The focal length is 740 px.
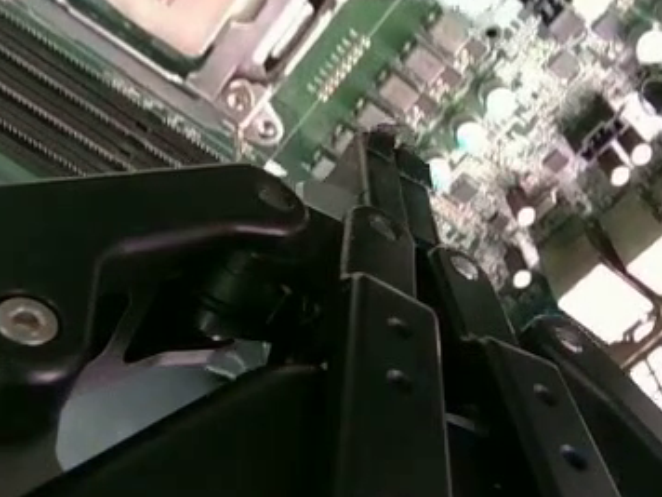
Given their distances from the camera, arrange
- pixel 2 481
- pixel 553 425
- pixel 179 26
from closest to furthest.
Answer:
pixel 2 481 → pixel 553 425 → pixel 179 26

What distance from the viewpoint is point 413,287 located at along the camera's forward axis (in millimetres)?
114

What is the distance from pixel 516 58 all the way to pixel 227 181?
0.118 meters

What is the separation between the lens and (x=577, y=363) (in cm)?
11.6

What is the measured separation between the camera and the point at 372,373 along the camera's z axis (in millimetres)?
85

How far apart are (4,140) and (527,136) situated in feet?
0.502

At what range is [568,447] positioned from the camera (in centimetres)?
8.8

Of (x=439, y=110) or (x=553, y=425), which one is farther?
(x=439, y=110)

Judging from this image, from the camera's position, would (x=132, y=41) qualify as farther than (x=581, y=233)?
No

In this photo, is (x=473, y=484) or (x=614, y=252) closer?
(x=473, y=484)

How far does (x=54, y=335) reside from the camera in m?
0.073

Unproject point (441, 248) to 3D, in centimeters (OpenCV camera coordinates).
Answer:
(1.9, 0.0, 13.0)

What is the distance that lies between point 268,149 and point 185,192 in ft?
0.375

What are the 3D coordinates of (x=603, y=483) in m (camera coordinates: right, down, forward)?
(0.031, 0.026, 0.084)

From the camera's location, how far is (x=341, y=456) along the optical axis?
7.2 cm

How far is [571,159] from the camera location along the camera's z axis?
8.48 inches

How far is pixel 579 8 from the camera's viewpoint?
175 millimetres

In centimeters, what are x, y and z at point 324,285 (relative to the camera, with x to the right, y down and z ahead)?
(-0.1, 0.6, 11.1)

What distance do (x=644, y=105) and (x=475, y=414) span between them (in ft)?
0.461

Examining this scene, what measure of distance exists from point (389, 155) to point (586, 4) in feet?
0.214

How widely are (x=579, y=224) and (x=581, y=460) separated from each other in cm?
14.8

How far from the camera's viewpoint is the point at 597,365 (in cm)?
11.8

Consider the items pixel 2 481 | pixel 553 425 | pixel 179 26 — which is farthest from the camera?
pixel 179 26
